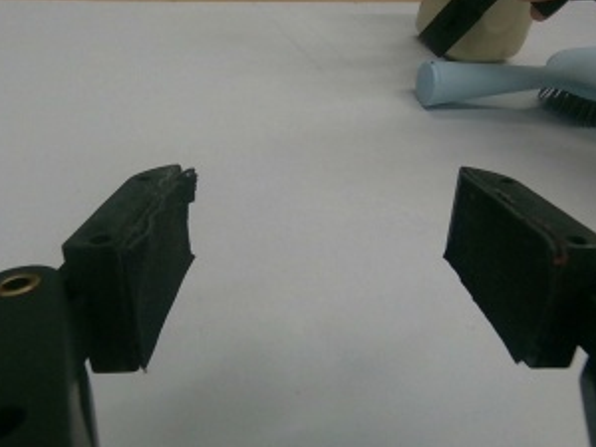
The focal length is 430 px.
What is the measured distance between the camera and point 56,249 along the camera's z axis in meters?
0.176

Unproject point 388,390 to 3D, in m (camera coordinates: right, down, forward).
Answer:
(0.032, 0.059, 0.152)

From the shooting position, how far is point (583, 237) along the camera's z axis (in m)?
0.078

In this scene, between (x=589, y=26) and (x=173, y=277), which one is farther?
(x=589, y=26)

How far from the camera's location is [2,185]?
0.199 m

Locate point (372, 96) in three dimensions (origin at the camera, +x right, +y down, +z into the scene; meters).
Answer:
(0.055, -0.093, 0.316)

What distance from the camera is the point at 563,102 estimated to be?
1.113 feet

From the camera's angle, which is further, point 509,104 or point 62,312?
point 509,104

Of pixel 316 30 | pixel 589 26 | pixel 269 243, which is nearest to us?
pixel 269 243

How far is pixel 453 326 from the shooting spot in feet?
0.576

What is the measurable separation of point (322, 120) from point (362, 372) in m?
0.175

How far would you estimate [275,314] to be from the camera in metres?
0.168

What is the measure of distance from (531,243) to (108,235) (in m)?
0.078

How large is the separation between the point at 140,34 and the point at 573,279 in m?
0.354

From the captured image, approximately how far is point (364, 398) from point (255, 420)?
3.8 cm

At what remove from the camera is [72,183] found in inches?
8.12

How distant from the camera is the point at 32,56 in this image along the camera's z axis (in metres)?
0.292

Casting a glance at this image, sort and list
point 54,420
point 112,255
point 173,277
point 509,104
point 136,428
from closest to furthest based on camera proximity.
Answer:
point 54,420
point 112,255
point 173,277
point 136,428
point 509,104

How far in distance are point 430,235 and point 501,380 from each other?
7.6cm

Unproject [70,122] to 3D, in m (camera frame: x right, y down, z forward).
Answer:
(-0.128, -0.057, 0.243)

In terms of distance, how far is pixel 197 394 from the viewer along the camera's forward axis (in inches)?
5.58

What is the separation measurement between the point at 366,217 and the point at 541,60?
0.329 metres

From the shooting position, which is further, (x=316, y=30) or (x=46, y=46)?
(x=316, y=30)
